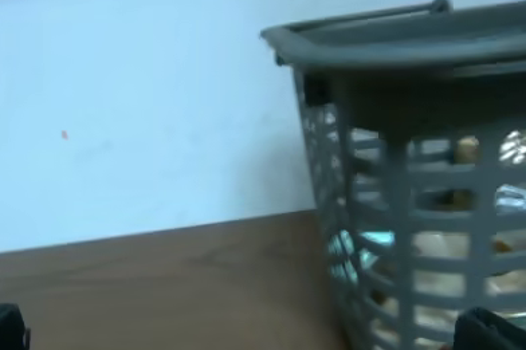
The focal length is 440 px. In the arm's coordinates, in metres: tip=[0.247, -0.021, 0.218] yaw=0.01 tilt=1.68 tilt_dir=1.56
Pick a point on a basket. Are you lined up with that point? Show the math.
Basket: at (481, 55)
Where the gripper would land if it went straight down: below the picture
Error right in the picture ~ 0.089 m
Error up in the picture ~ 0.075 m
Picture right, in the arm's axes = (cos(yaw), sin(yaw)) = (cos(0.01), sin(0.01)) = (1.000, 0.010)
Picture up, in the arm's axes = (-sin(yaw), cos(yaw)) = (-0.010, 1.000)
Move = error right * picture right + error up * picture up = 0.089 * (1.000, 0.010) + 0.075 * (-0.010, 1.000) = (0.088, 0.076) m
New position = tip + move = (0.247, -0.021) + (0.088, 0.076) = (0.335, 0.055) m
Distance to move = sqrt(0.088**2 + 0.076**2) = 0.116 m
Lined up (within 0.02 m)? 0.116 >= 0.02, so no
